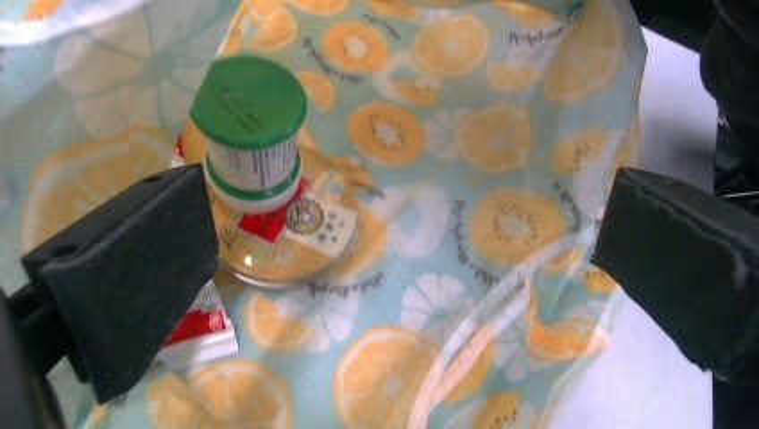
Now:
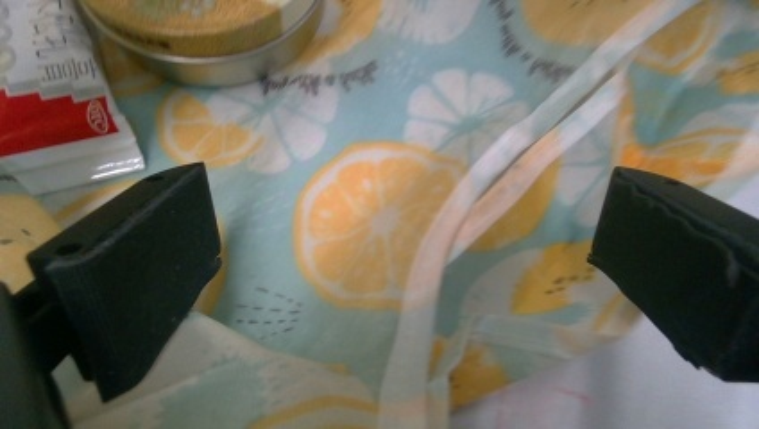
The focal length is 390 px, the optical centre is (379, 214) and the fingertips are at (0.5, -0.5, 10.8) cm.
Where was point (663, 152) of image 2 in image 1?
[556, 330]
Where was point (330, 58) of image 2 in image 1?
[355, 274]
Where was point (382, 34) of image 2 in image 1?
[386, 254]
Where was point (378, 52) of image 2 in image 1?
[383, 266]
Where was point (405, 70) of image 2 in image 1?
[399, 276]
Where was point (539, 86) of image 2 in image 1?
[480, 287]
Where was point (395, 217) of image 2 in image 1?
[398, 382]
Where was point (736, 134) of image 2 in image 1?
[592, 325]
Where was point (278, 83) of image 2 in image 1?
[321, 287]
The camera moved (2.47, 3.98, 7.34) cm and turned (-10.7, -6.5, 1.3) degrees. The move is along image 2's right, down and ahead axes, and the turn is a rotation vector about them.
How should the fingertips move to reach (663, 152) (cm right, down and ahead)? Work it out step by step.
Same point in image 1: (556, 330)
Lens distortion: small
Corrected for the turn = (556, 330) rotated by (10.7, 6.5, -1.3) degrees = (607, 254)
Disparity in y = 254 - 152 = 102 px
Pixels from centre = 254 - 214 = 40 px
Depth = (focal length * move down - pixels from centre * move ahead) / disparity = (390 * 3.98 - 40 * 7.34) / 102 = (1552.2 - 293.6) / 102 = 1258.6 / 102 = 12.3 cm
Right of the camera = (x - centre x) * depth / focal length = (663 - 379) * 12.3 / 390 = 9.0 cm
Down from the camera = (y - centre y) * depth / focal length = (152 - 214) * 12.3 / 390 = -2.0 cm
Offset = (right, down, depth) - fingertips = (9.0, -2.0, 12.3) - (0.5, -0.5, 10.8) = (8.5, -1.5, 1.5) cm
Between the fingers? no
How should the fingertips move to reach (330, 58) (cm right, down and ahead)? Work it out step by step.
Same point in image 1: (355, 274)
Lens distortion: small
Corrected for the turn = (355, 274) rotated by (10.7, 6.5, -1.3) degrees = (400, 201)
Disparity in y = 201 - 58 = 143 px
Pixels from centre = 201 - 214 = -13 px
Depth = (focal length * move down - pixels from centre * move ahead) / disparity = (390 * 3.98 - (-13) * 7.34) / 143 = (1552.2 - (-95.42)) / 143 = 1647.62 / 143 = 11.5 cm
Right of the camera = (x - centre x) * depth / focal length = (330 - 379) * 11.5 / 390 = -1.4 cm
Down from the camera = (y - centre y) * depth / focal length = (58 - 214) * 11.5 / 390 = -4.6 cm
Offset = (right, down, depth) - fingertips = (-1.4, -4.6, 11.5) - (0.5, -0.5, 10.8) = (-1.9, -4.1, 0.7) cm
Between the fingers? no
